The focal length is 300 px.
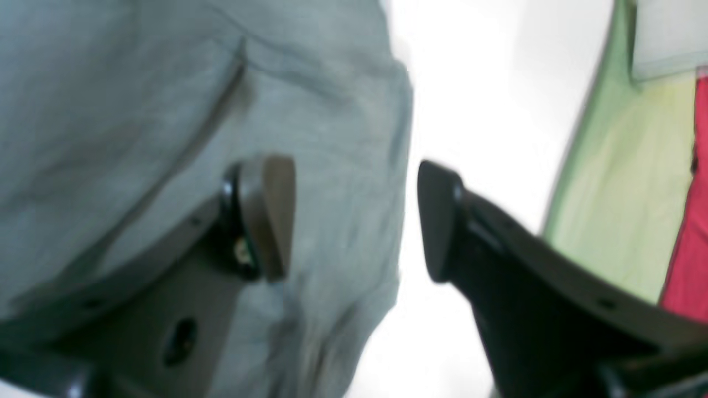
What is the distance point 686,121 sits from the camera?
1.181ft

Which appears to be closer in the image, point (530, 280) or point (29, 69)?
point (530, 280)

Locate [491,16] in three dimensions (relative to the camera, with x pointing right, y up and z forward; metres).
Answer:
(0.116, 0.155, 0.256)

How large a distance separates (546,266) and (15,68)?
235mm

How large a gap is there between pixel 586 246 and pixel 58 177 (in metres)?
0.412

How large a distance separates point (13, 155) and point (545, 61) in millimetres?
383

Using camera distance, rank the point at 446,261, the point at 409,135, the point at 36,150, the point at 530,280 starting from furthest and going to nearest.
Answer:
the point at 409,135 → the point at 36,150 → the point at 446,261 → the point at 530,280

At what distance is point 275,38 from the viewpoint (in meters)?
0.189

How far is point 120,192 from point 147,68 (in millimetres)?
69

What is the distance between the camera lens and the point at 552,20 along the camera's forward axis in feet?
0.926

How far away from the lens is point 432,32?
0.769 feet

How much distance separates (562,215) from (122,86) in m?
0.356

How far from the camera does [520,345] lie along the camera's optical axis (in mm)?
66

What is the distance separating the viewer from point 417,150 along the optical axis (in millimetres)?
231

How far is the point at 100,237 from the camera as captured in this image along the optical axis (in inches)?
6.14

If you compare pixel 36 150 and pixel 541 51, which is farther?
pixel 541 51

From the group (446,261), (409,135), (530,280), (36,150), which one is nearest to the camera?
(530,280)

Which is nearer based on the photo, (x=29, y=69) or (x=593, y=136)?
(x=29, y=69)

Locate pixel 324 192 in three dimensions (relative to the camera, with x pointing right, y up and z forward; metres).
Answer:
(-0.020, 0.005, 0.201)

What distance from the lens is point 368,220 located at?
0.700 ft

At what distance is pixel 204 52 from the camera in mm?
174

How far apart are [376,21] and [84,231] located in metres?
0.217

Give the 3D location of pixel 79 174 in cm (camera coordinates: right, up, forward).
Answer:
(-13.9, 1.2, 15.2)
